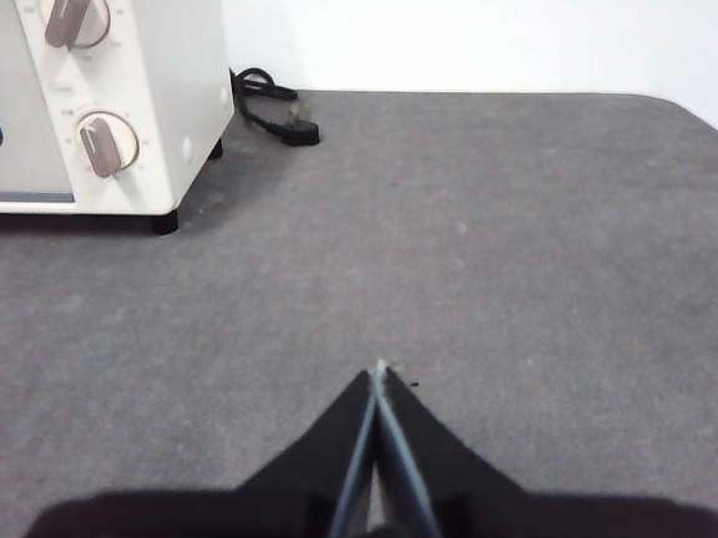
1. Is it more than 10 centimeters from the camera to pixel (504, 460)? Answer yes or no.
yes
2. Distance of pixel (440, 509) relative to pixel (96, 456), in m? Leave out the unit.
0.229
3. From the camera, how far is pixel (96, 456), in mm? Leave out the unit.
253
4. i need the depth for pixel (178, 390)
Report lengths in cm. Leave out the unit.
28.7
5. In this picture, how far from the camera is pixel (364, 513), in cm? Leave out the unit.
11.5
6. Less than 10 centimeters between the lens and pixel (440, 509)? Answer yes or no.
yes
